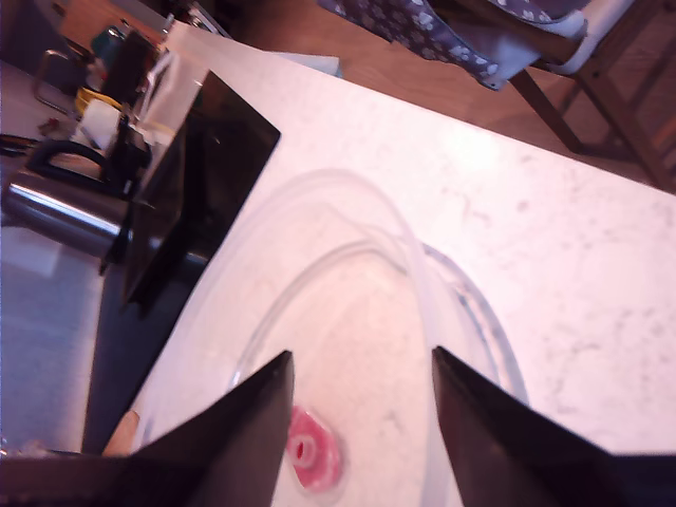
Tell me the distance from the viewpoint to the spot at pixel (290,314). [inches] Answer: about 13.5 inches
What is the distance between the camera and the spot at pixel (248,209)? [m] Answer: about 0.502 meters
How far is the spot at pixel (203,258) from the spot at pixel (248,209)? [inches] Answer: about 4.1 inches
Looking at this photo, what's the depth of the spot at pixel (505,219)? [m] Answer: about 0.215 meters
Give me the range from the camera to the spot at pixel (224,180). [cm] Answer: about 62.2 centimeters
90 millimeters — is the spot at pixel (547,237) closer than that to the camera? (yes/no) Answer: no
